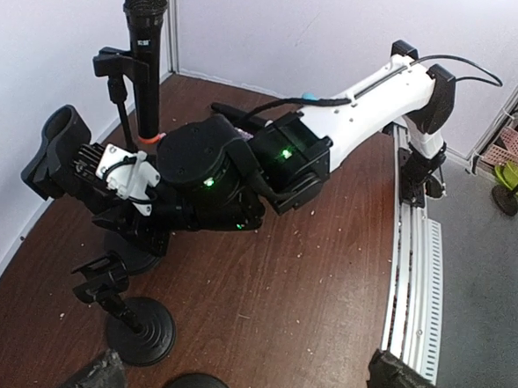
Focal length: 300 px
(1) Which is true of the clip stand located at (140, 328) compared with the black microphone located at (143, 11): it is farther from the camera, or it is closer to the camera?
Solution: farther
(2) In the camera view, which horizontal direction from the black microphone located at (143, 11) is the gripper in?
Solution: right
(3) In this image, should the gripper shift left or right to widen the gap between itself and the clip stand located at (140, 328)?
Solution: right
(4) Picture-wise, does getting the black microphone located at (143, 11) to the clip stand located at (140, 328) require moving it down or up?
Solution: down
